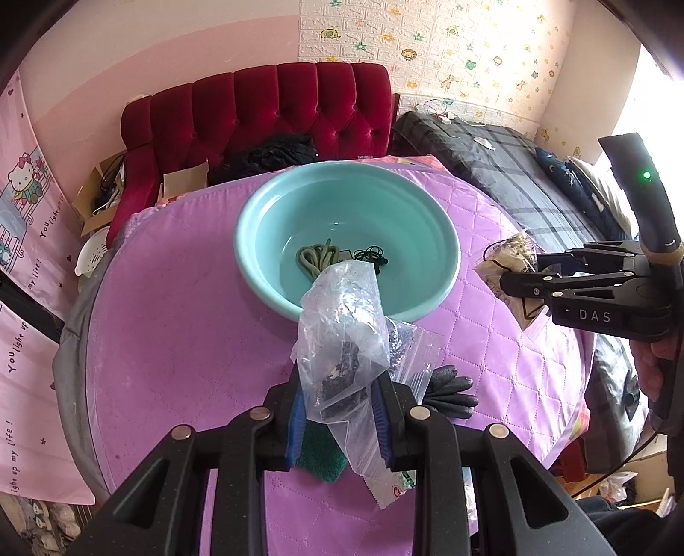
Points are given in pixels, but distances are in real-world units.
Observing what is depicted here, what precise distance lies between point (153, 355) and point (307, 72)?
1167 millimetres

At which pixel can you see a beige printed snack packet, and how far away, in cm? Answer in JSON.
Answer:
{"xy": [511, 256], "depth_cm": 17.0}

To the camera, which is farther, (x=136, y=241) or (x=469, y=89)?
(x=469, y=89)

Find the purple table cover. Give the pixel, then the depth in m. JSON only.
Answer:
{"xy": [179, 333], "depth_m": 0.306}

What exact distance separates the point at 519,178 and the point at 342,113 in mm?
958

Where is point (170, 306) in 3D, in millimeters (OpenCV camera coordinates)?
(-239, 15, 323)

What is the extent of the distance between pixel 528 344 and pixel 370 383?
1.189ft

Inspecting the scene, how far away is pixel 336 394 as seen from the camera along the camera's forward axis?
0.102 meters

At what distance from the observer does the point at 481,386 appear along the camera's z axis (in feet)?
0.975

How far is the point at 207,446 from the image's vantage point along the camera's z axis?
0.214 feet

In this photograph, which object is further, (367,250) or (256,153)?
(256,153)

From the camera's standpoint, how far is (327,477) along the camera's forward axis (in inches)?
9.15

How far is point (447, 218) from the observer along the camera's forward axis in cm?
31.5

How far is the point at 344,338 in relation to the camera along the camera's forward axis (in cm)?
9.5

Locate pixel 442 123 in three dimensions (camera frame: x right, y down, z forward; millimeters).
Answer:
(585, -959, 1146)

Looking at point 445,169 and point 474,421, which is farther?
point 445,169

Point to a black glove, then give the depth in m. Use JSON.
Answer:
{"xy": [451, 391], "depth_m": 0.275}

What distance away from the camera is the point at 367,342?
0.096m

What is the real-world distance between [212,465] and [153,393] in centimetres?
28.7

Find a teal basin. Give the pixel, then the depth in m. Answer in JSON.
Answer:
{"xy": [427, 239], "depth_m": 0.342}

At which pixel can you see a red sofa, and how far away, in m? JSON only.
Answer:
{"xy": [265, 110], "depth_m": 0.873}

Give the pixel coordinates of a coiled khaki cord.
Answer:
(317,258)

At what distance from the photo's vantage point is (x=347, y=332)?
9.5cm
